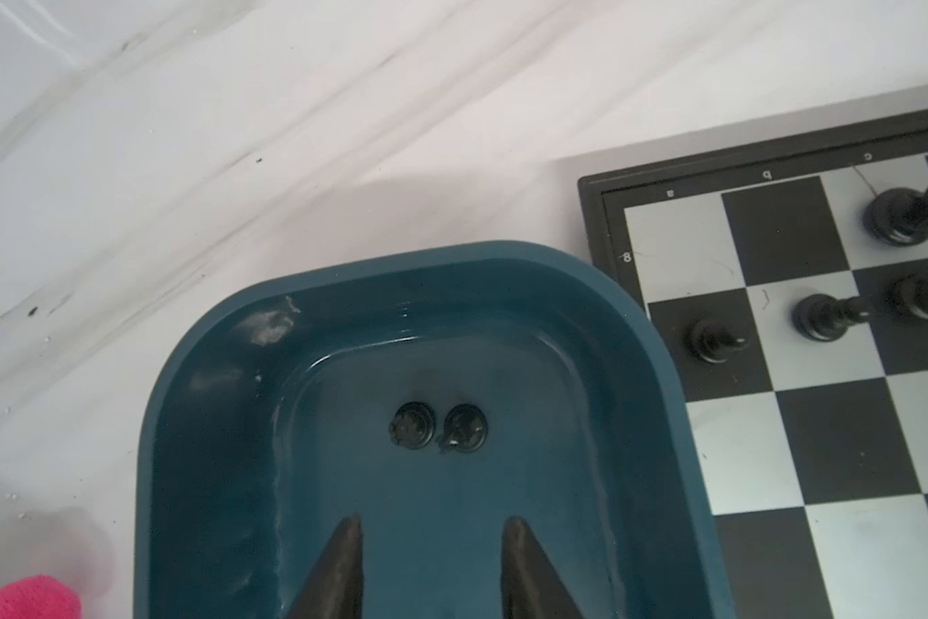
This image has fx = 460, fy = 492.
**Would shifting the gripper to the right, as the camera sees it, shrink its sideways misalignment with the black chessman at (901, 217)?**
Yes.

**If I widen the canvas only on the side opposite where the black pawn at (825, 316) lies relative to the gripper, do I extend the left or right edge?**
Left.

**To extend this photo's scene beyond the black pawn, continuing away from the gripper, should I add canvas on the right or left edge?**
Right.

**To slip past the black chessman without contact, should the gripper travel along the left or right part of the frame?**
Left.

